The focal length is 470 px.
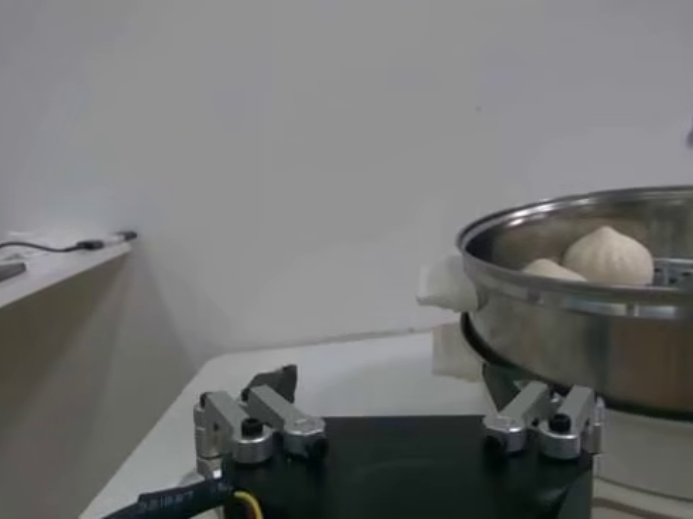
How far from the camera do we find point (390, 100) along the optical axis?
641 mm

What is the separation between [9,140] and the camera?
2.349 ft

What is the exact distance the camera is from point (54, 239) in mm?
751

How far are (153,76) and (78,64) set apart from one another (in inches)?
4.34

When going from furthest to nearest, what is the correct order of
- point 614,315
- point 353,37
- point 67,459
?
point 67,459
point 353,37
point 614,315

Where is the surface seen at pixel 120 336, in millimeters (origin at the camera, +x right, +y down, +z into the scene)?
(-375, 128, 783)

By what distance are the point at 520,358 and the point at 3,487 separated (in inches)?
40.52

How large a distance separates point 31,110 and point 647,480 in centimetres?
85.0

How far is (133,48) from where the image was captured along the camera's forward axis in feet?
2.168

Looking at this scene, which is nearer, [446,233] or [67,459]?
[446,233]

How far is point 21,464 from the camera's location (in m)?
0.869

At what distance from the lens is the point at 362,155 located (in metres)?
0.666

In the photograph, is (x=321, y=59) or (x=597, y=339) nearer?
(x=597, y=339)

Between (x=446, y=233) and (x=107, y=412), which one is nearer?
(x=446, y=233)

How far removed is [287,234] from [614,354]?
0.534m

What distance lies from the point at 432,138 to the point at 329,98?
6.09 inches

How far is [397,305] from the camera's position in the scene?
2.370 feet

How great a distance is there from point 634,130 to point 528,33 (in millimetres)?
197

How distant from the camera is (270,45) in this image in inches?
25.17

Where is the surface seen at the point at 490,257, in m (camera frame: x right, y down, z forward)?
(0.131, -0.002, 0.415)

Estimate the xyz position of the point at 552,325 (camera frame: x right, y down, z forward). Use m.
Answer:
(0.117, 0.037, 0.256)

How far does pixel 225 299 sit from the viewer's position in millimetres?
749

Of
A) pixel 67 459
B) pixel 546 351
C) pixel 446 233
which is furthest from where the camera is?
pixel 67 459
